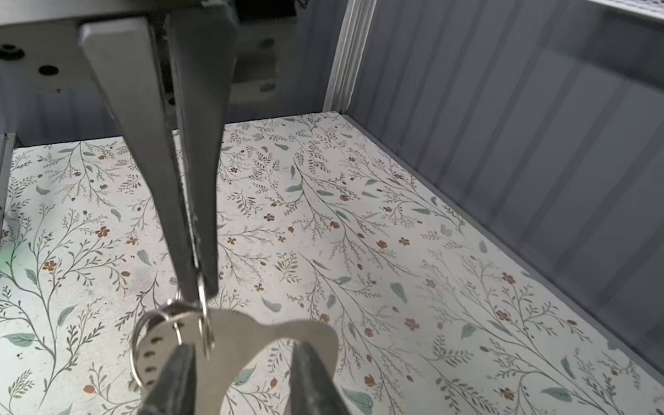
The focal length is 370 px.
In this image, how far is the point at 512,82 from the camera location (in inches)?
25.52

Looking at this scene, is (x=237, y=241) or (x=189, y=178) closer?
(x=189, y=178)

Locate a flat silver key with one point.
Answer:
[251, 328]

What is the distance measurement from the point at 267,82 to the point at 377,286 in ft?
1.411

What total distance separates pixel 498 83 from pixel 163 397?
0.701 meters

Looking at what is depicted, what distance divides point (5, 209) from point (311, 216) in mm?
463

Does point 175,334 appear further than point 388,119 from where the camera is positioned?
No

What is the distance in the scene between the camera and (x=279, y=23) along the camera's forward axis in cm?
12.9

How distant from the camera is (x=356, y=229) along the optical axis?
0.625 m

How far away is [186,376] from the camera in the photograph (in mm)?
81

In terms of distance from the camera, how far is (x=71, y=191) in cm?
51.6

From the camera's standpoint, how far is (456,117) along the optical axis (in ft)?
2.431

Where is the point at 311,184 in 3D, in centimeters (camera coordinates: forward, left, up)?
(68.6, 4.2, 4.0)

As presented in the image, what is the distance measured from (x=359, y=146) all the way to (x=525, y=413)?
49.9 centimetres

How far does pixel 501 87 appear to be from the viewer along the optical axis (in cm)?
66.4

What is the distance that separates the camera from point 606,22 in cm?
54.1

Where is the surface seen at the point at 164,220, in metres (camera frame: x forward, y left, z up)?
(0.101, 0.049, -0.004)

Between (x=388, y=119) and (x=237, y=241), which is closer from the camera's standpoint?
(x=237, y=241)
